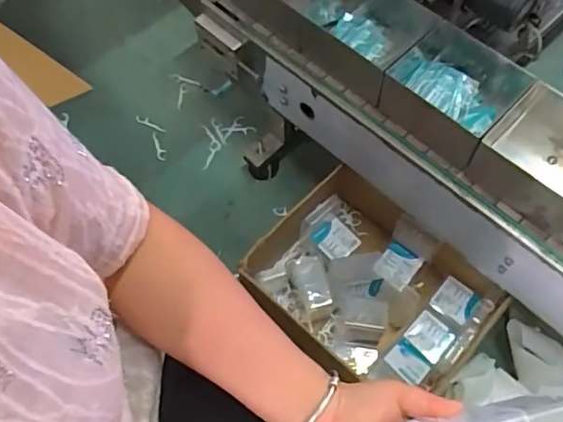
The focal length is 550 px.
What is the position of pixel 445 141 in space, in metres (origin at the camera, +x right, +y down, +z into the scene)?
(0.218, -0.093, 0.719)

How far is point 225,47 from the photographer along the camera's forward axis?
91.7 centimetres

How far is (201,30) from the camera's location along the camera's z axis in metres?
0.97

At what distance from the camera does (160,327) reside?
412 mm

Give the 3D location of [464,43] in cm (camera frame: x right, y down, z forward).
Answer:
(26.4, -24.2, 77.8)

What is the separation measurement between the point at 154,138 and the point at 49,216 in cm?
86.9

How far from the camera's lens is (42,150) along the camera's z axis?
0.28 meters

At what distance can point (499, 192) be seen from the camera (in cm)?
69.4

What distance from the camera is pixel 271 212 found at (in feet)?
3.39

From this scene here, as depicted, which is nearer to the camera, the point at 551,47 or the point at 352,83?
the point at 352,83

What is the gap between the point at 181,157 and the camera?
1138 millimetres

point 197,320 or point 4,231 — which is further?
point 197,320

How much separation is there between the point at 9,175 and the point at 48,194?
0.03m

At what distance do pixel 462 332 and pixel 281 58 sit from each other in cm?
51.1

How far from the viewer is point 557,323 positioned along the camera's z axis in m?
0.77

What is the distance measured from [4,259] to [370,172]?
2.217ft

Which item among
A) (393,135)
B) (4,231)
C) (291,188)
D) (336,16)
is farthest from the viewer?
(291,188)

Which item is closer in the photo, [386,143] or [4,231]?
[4,231]

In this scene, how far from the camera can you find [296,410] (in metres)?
0.41

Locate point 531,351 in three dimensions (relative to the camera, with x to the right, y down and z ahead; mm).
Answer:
(386, 217, 828)

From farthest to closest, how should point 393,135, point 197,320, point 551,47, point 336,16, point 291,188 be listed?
point 551,47, point 291,188, point 336,16, point 393,135, point 197,320

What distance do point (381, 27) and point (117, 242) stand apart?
627mm

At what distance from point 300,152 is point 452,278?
1.277 feet
